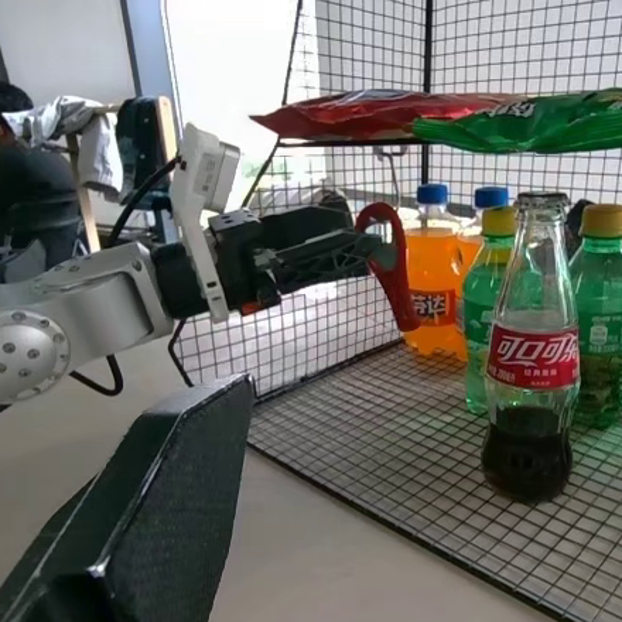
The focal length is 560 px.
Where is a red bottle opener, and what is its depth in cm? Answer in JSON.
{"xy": [389, 257], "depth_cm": 37.5}
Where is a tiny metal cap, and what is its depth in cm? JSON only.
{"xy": [602, 219], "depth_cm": 36.3}
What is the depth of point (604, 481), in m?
0.35
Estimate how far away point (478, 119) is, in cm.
28.0
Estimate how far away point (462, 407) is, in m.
0.44
